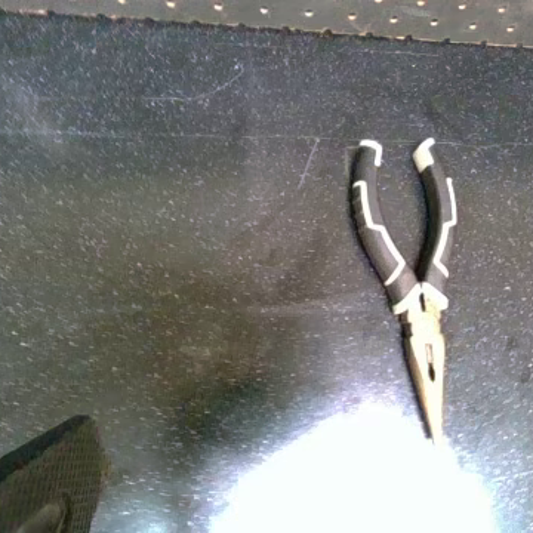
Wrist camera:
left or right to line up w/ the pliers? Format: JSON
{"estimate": "right"}

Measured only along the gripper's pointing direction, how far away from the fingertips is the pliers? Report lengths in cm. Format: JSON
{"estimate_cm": 15.3}

